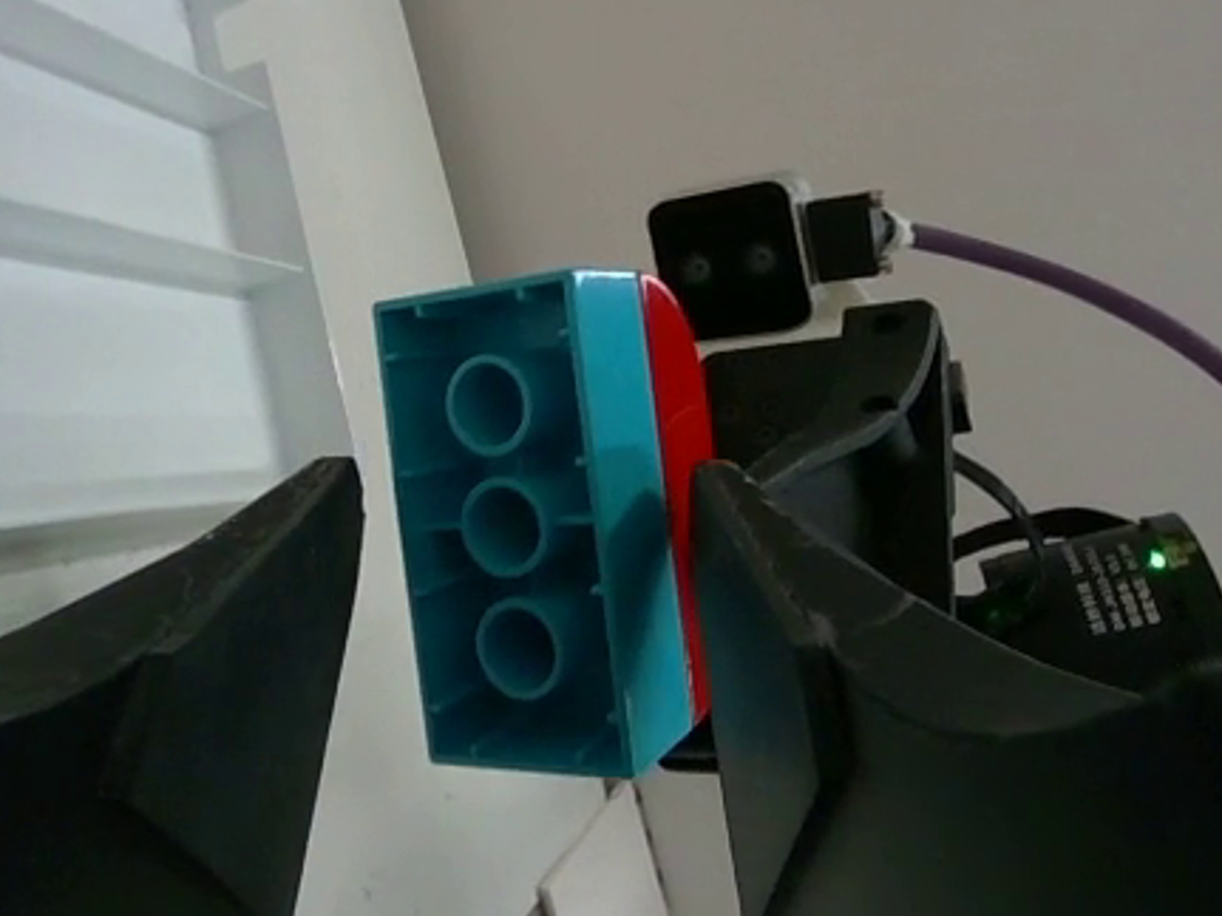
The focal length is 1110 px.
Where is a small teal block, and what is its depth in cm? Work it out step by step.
Position in the image: (523, 418)
Opposite edges: (504, 285), (565, 772)
Apparent size = sqrt((565 - 504)**2 + (772 - 285)**2) = 491 px
Real size ~ 6.3 cm
Depth = focal length * real size / apparent size = 1110 * 6.3 / 491 = 14.2 cm
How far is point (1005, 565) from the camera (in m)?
0.288
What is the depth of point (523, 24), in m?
0.838
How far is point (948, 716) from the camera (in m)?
0.065
